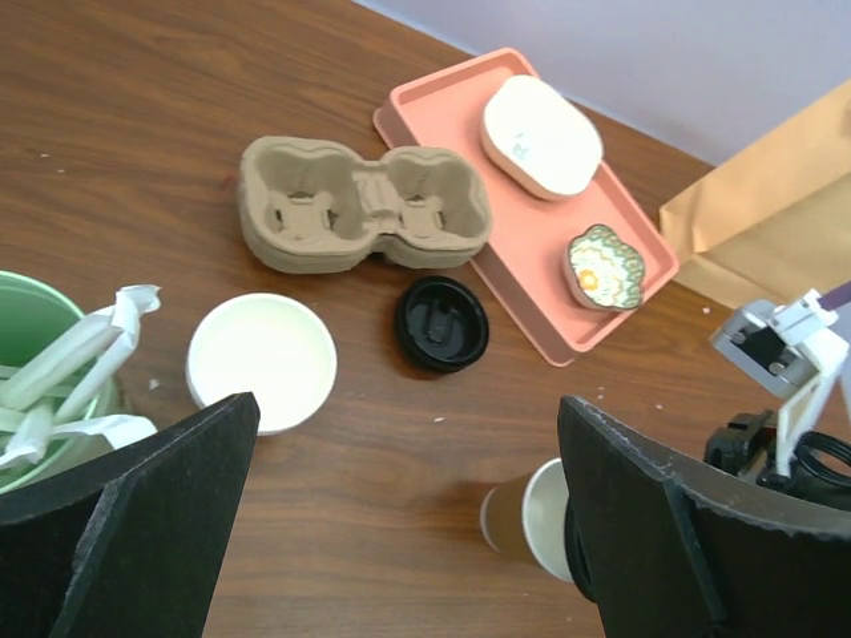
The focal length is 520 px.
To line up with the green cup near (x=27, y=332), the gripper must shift left.
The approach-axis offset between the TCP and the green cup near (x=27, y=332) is 0.097m.
